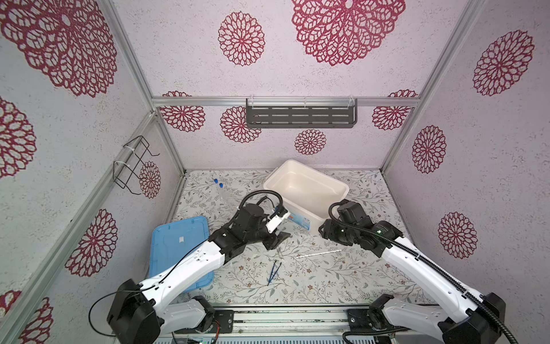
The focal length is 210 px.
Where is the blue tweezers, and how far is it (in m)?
(271, 275), 0.857 m
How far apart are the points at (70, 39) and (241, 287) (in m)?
0.940
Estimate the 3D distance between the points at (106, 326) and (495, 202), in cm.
132.2
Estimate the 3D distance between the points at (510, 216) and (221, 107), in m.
1.100
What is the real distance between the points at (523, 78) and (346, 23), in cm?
54.0
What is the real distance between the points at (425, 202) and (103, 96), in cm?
132.1
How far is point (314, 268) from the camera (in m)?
0.882
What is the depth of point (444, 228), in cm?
85.3
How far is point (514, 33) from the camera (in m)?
0.603
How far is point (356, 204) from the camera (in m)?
0.587
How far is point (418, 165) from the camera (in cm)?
100.4
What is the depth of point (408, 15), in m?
0.732
